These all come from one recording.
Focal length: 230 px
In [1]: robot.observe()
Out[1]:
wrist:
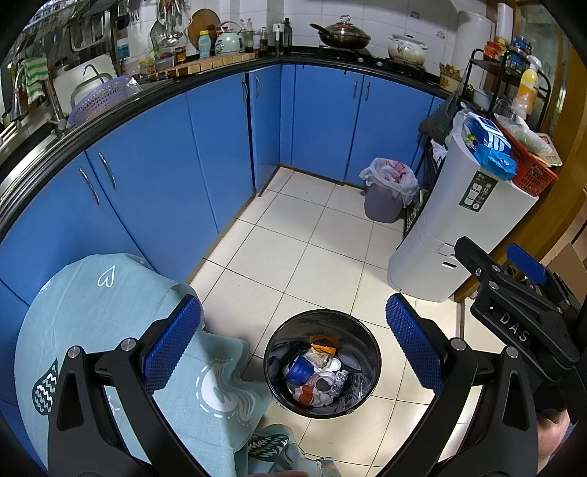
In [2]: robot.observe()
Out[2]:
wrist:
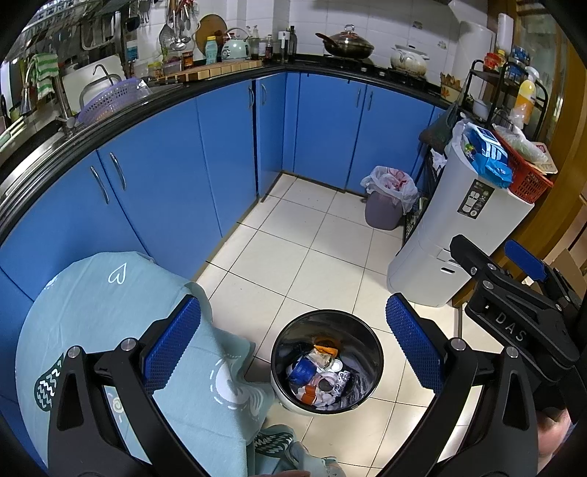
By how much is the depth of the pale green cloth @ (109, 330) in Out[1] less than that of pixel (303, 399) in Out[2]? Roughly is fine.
0.24 m.
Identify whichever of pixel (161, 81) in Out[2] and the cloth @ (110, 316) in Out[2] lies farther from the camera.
Pixel (161, 81) in Out[2].
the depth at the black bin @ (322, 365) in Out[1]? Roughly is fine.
Approx. 0.53 m.
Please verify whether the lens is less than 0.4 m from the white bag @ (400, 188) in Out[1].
No.
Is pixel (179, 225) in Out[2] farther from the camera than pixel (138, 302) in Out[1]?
Yes.
